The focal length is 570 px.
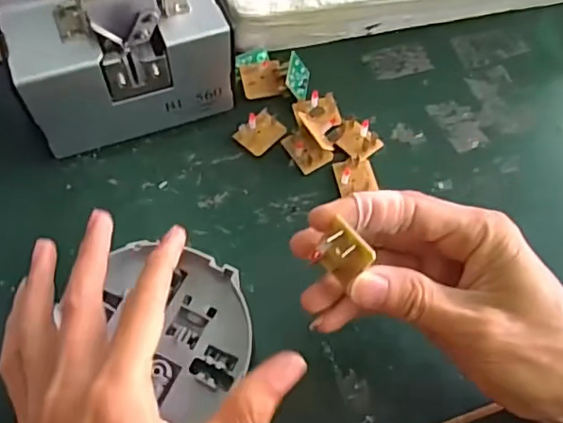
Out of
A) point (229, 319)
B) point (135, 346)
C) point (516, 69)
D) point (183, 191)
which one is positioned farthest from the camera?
point (516, 69)

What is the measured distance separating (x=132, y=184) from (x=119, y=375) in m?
0.164

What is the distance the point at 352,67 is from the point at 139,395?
28.6cm

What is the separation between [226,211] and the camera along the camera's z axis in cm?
35.9

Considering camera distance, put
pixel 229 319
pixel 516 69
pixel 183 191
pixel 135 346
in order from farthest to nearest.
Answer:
1. pixel 516 69
2. pixel 183 191
3. pixel 229 319
4. pixel 135 346

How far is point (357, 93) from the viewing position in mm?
408

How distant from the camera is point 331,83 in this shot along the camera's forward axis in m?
0.410

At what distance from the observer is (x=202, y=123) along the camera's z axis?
0.388m

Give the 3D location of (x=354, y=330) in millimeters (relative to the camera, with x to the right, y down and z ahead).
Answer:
(42, 68, 323)

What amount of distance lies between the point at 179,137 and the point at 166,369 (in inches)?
6.30

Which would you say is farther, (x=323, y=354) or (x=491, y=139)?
(x=491, y=139)

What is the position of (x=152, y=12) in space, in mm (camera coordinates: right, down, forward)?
(-71, -110, 314)

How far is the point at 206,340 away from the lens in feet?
1.002

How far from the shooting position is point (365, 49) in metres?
0.428

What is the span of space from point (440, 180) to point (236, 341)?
0.563ft

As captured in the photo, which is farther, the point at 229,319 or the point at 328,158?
the point at 328,158

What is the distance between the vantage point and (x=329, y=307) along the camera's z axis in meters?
0.257

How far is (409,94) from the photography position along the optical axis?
410mm

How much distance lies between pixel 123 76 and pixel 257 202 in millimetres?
111

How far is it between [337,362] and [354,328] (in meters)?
0.022

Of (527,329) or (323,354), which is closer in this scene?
(527,329)

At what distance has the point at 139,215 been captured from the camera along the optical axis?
353 mm

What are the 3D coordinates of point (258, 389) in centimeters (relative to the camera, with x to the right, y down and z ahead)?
(-1.0, 7.5, 23.9)
